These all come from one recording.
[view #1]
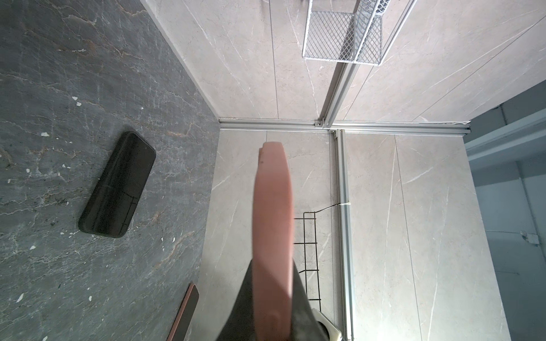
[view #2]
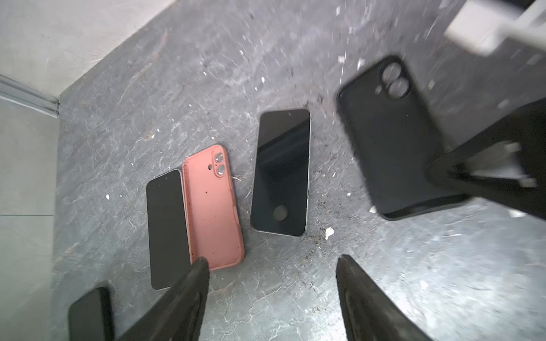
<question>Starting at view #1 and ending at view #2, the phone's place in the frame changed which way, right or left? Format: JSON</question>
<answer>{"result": "right"}</answer>
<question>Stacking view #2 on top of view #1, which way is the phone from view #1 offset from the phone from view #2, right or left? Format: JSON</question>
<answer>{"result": "left"}</answer>
